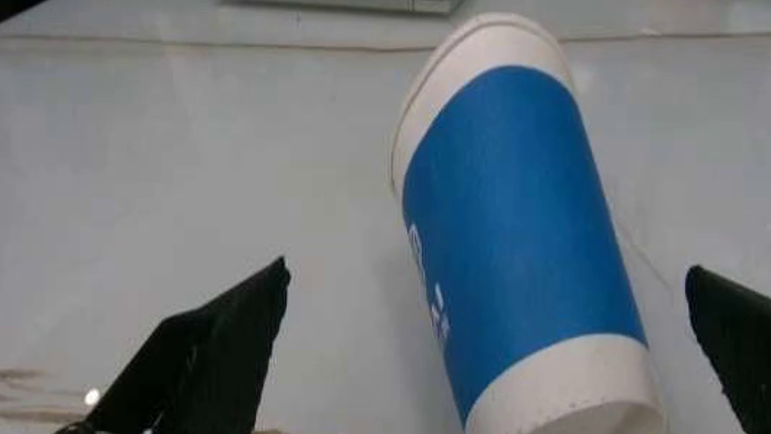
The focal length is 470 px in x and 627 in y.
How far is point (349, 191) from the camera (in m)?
0.280
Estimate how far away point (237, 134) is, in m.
0.339
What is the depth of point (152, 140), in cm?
35.4
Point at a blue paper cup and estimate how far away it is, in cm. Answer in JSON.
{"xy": [533, 310], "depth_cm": 12.3}
